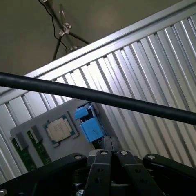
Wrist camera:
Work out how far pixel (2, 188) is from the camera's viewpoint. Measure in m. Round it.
0.07 m from the camera.
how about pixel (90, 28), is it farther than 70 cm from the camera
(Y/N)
Y
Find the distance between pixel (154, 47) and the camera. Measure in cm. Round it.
It's 35 cm away.
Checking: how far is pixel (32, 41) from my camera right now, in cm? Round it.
Around 120 cm.
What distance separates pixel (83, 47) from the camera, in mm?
It's about 349 mm away.
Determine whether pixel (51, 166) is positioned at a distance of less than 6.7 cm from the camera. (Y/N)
N
